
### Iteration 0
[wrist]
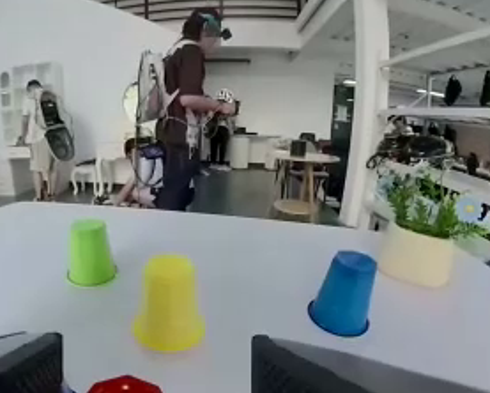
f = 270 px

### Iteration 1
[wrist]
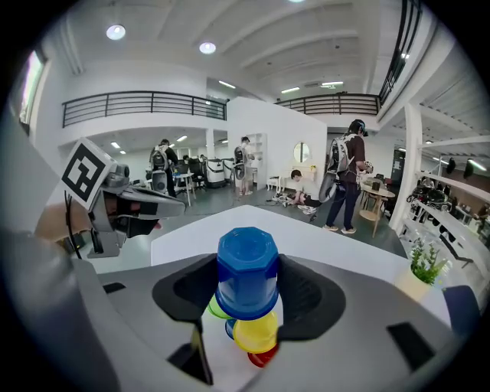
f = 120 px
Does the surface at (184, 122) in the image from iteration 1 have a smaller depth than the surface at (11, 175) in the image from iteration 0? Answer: No.
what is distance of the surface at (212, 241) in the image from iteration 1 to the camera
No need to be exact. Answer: About 47cm.
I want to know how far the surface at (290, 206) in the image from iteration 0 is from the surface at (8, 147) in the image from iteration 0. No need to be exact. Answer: About 382cm.
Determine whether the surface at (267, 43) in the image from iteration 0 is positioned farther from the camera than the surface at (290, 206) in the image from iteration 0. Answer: Yes.
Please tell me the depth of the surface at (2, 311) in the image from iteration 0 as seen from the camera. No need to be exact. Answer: About 21cm.
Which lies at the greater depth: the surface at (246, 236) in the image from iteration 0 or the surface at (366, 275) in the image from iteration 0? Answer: The surface at (246, 236) in the image from iteration 0.
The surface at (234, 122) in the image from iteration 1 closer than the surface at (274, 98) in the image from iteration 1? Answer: Yes.
